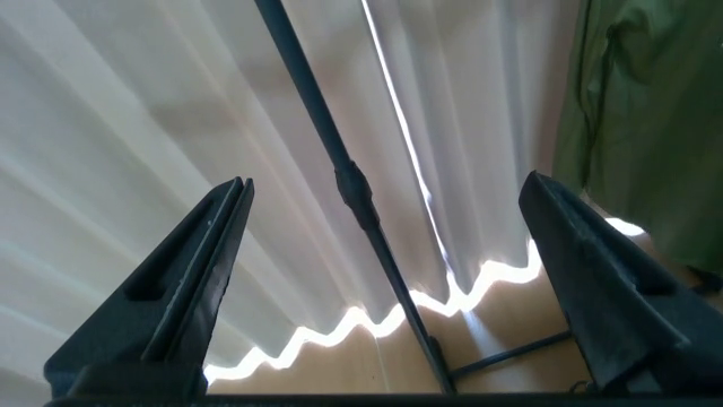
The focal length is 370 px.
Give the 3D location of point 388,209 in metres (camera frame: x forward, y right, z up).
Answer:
(0.777, 0.063, -0.009)

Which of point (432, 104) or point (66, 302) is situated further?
point (66, 302)

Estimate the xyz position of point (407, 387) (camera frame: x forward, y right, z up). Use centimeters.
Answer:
(100.6, 13.5, -50.1)

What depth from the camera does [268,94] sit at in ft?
1.878

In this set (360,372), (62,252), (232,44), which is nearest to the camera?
(232,44)

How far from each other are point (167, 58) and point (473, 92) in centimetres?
47.5

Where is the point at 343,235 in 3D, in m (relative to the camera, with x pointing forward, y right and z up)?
(0.811, -0.032, -0.066)

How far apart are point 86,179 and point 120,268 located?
0.785 feet

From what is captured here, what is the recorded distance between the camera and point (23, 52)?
0.479m

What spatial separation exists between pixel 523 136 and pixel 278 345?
0.882 m

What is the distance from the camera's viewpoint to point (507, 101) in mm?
635

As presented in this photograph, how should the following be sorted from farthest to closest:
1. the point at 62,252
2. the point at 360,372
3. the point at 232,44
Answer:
the point at 360,372 > the point at 62,252 > the point at 232,44

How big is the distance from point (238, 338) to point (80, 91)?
751 millimetres

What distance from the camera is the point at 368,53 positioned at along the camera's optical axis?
550mm

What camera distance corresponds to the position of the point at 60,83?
0.510 m

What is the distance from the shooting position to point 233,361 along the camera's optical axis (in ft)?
3.671

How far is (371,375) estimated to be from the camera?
1.057m

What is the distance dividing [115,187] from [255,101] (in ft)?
1.001

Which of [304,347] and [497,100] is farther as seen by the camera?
[304,347]

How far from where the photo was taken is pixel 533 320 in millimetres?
1006

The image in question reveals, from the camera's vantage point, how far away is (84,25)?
468 millimetres

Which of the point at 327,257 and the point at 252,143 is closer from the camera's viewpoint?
the point at 252,143

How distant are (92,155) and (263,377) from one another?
34.02 inches
